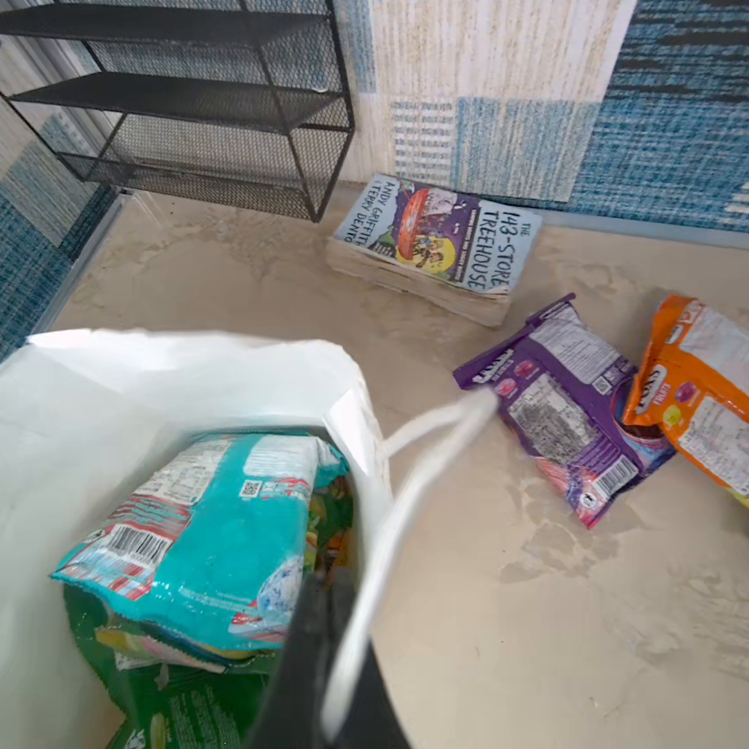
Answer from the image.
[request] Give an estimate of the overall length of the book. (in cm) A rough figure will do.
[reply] 19 centimeters.
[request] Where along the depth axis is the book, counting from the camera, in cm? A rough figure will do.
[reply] 46 centimeters.
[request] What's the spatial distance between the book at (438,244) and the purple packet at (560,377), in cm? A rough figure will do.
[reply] 17 centimeters.
